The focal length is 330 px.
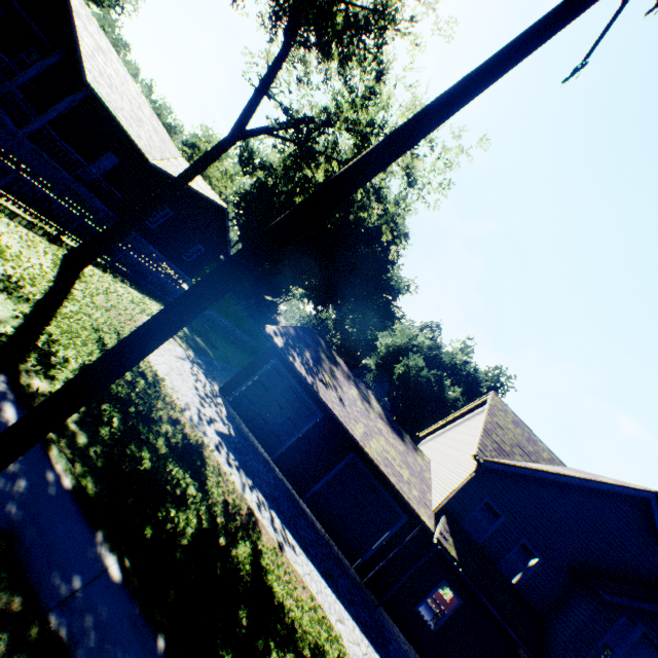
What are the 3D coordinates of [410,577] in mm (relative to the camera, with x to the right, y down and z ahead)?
(3302, 10029, 13289)

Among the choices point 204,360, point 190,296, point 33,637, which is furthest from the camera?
point 204,360

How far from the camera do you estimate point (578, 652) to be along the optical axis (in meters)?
11.6

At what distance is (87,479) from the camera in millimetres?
5344

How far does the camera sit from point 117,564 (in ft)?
15.1

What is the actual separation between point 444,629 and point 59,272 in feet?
61.1

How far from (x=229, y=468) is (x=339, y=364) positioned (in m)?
10.1

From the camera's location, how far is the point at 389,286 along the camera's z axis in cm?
4409

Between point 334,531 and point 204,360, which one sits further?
point 204,360

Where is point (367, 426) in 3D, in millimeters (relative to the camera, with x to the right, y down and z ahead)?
(1802, 4540, 15375)

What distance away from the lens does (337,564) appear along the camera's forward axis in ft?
40.1

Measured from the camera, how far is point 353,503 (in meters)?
14.1

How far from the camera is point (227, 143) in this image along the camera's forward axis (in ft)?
39.8

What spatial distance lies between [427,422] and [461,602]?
37.8 m

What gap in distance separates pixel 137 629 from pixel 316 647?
16.3 feet

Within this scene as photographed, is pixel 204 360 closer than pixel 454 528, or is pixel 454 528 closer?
pixel 454 528

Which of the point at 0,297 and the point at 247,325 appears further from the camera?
the point at 247,325

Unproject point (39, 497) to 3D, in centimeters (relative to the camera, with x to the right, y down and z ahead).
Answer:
(-382, 222, 434)

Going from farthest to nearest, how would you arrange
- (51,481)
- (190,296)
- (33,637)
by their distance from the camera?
1. (51,481)
2. (33,637)
3. (190,296)

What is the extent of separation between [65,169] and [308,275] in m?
28.9

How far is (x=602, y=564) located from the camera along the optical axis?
13125mm

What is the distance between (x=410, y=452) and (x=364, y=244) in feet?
102

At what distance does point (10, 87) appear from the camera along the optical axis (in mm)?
13695
